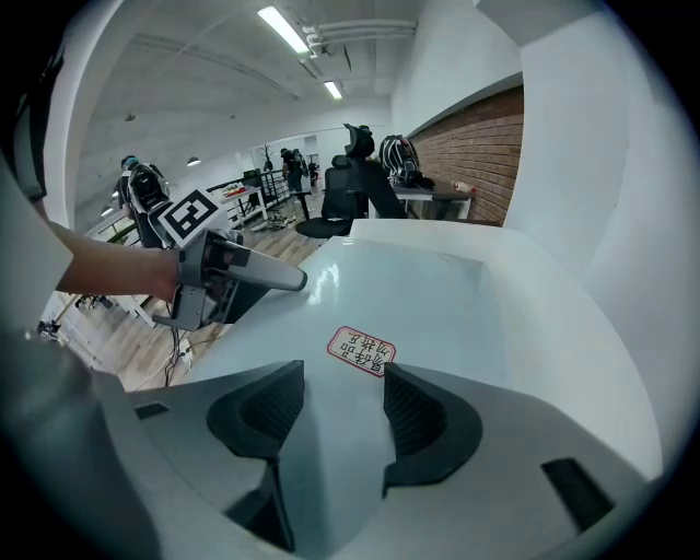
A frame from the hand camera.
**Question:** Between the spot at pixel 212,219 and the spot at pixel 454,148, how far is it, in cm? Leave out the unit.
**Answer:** 187.1

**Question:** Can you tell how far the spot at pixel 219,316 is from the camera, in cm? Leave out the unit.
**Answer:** 16.0

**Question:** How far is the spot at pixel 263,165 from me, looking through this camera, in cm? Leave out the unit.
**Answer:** 384.2

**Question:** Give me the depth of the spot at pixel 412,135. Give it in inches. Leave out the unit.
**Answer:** 83.9

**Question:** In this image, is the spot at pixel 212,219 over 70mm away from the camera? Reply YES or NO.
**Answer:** YES

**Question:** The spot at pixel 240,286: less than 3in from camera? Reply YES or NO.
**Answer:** NO

